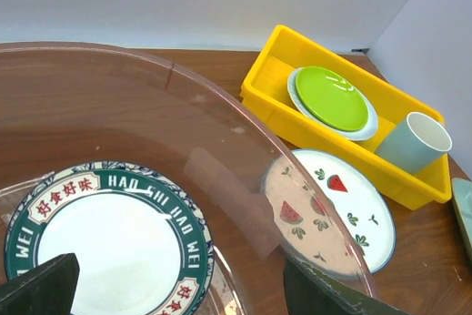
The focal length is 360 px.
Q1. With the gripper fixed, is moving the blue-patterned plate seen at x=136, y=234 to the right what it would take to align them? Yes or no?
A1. yes

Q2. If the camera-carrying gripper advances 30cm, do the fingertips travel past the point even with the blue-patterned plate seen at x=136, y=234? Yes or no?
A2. yes

